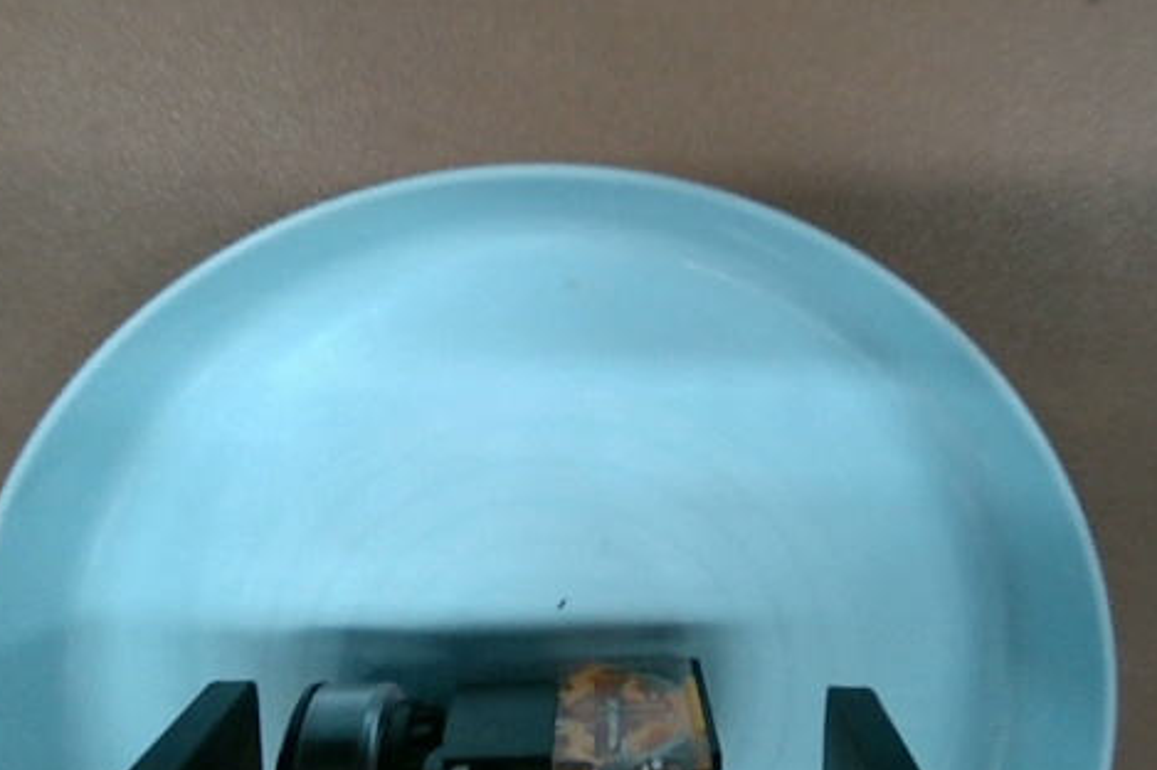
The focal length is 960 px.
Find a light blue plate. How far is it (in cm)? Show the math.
Position in the image: (472, 423)
Edges: (26, 454), (1111, 647)
Size in pixels = sqrt((1111 - 26)^2 + (647 - 454)^2) = 1102 px
Physical size ≈ 17.3 cm
Depth = focal length * physical size / size in pixels = 960 * 17.3 / 1102 = 15.1 cm
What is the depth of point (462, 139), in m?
0.156
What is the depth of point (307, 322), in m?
0.150
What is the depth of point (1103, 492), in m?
0.172
